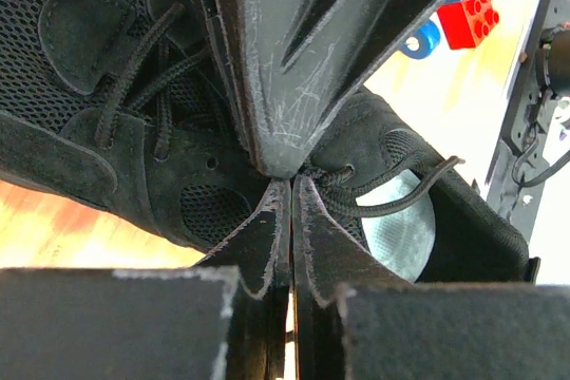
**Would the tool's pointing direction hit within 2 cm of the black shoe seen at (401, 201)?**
no

